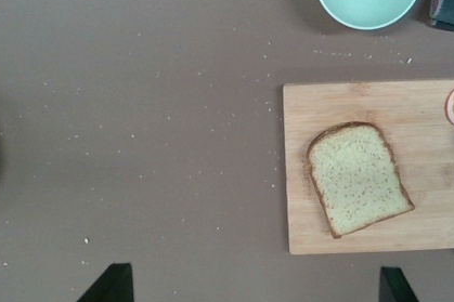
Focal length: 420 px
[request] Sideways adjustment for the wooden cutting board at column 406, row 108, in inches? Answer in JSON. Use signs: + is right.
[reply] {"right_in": 7}
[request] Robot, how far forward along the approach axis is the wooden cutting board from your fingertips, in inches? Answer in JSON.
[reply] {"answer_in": 15}
